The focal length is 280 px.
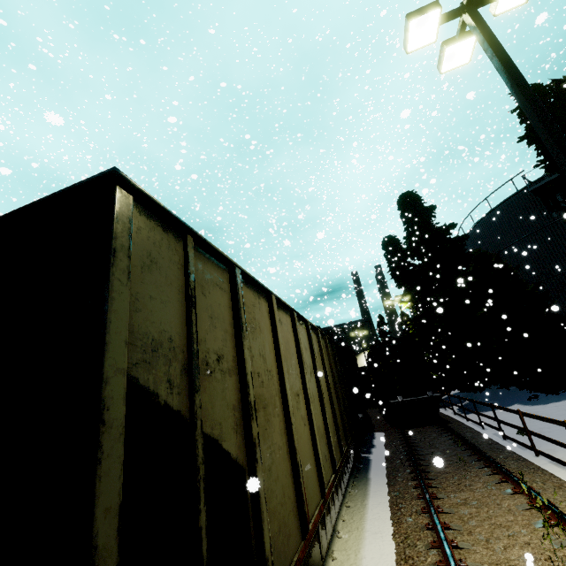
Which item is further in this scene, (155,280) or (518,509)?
(518,509)

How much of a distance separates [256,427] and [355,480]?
8.61m

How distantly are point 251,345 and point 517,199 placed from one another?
24.4m

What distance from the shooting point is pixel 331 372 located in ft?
25.8

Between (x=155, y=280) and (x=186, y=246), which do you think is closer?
(x=155, y=280)

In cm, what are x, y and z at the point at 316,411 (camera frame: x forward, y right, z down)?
(511, 60, 232)

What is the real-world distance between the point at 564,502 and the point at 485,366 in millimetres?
14272

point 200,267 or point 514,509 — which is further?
point 514,509

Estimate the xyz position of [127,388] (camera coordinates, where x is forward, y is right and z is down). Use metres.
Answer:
(1.49, -0.82, 0.56)

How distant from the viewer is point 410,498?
716 cm

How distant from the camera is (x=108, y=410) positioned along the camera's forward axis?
4.27 feet

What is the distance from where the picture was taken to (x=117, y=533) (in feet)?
3.93

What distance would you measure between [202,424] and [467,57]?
9434 mm

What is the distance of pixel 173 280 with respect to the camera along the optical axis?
2051mm

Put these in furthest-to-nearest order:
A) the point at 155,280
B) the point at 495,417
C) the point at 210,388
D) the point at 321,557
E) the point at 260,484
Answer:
the point at 495,417, the point at 321,557, the point at 260,484, the point at 210,388, the point at 155,280

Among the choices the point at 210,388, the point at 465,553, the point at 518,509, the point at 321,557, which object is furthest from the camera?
the point at 518,509

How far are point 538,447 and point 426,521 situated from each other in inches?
267

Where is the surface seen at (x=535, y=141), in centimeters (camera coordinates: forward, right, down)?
(1225, 1093, -611)

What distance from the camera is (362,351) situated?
6331cm

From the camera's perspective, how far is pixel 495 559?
4.50m

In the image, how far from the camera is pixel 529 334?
1517 centimetres

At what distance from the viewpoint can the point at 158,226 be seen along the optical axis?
2.04 m

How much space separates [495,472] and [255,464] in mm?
8874
